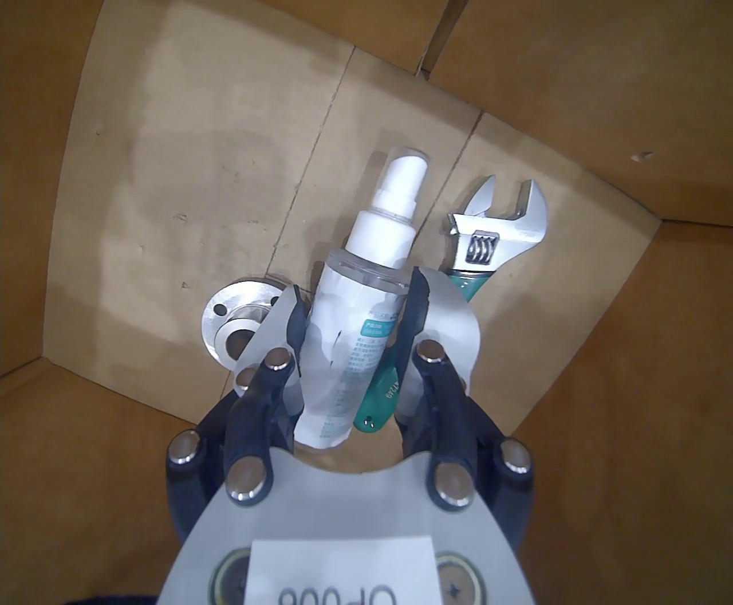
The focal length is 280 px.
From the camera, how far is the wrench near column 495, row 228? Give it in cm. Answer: 12.2 cm
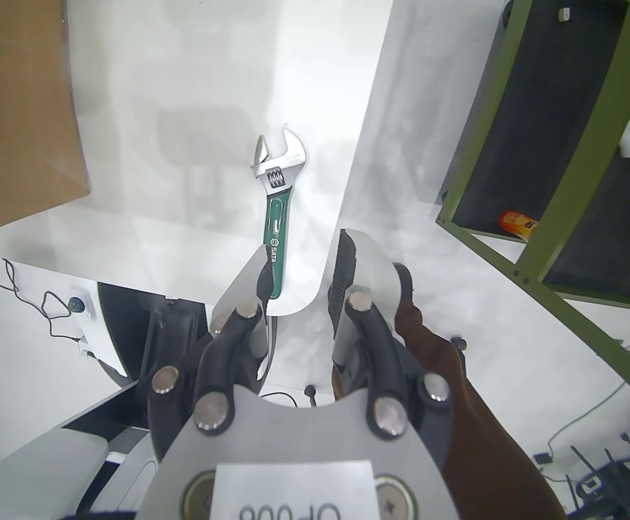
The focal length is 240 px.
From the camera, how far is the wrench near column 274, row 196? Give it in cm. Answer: 19.2 cm
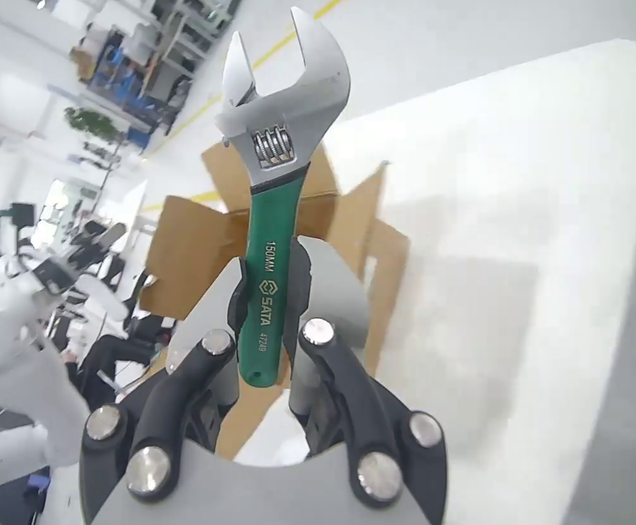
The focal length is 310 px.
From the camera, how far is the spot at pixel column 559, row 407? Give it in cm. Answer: 30.3 cm
